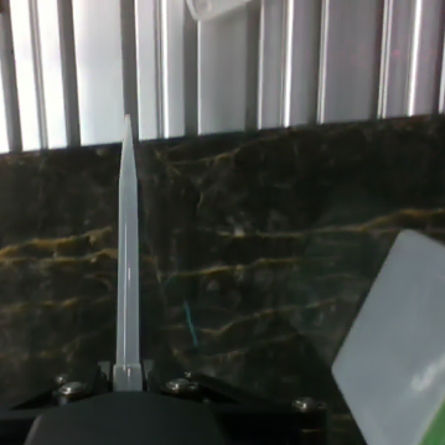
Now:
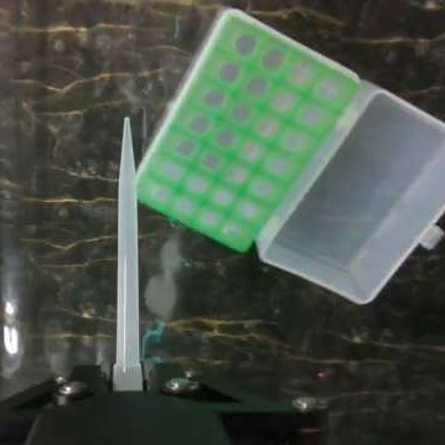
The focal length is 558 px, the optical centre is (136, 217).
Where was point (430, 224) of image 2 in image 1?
out of view
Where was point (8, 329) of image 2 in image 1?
out of view
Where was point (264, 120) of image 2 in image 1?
out of view
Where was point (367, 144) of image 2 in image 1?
out of view
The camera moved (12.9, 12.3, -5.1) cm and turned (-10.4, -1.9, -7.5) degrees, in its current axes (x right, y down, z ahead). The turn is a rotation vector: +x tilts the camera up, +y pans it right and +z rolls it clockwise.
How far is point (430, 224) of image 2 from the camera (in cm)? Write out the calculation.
Match in image 1: out of view, so can't triangulate
Depth by eye ≈ 36.7 cm
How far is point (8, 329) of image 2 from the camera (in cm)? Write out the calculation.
Match in image 1: out of view, so can't triangulate
Depth by eye ≈ 56.9 cm
